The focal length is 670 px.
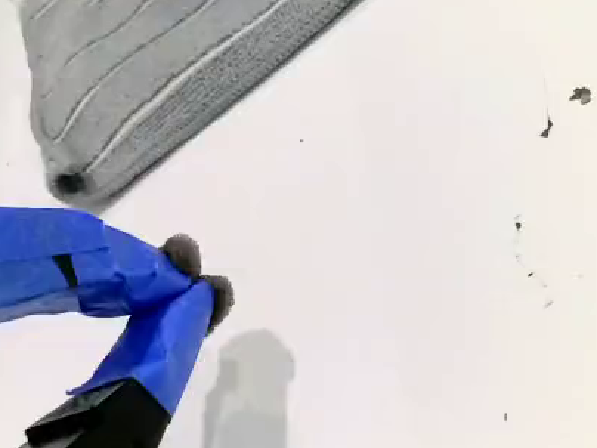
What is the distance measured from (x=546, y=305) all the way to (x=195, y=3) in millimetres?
132

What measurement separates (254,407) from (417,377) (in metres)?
0.039

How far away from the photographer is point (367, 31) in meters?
0.158

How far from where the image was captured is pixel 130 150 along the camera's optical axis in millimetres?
195

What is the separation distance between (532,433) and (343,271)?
0.158ft

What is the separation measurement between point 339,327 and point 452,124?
0.157 feet

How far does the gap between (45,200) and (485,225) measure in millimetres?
151

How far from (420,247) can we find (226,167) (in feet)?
0.198

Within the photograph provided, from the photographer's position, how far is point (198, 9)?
19.4cm

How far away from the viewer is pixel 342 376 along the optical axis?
0.139 m

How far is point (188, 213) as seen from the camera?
0.177 m

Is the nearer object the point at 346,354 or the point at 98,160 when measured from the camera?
the point at 346,354

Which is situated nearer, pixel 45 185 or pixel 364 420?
pixel 364 420

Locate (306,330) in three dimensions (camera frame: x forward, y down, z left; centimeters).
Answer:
(14.6, 2.3, -0.2)

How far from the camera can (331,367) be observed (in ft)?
0.462

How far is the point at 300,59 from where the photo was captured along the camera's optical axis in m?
0.168

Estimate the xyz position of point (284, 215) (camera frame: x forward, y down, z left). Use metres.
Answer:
(0.158, -0.002, 0.003)

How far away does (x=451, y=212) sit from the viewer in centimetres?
13.4

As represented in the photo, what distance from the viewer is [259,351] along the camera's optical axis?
15.2 cm

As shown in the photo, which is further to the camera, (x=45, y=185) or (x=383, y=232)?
(x=45, y=185)

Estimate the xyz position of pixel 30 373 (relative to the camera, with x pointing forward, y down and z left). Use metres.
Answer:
(0.191, 0.043, 0.078)
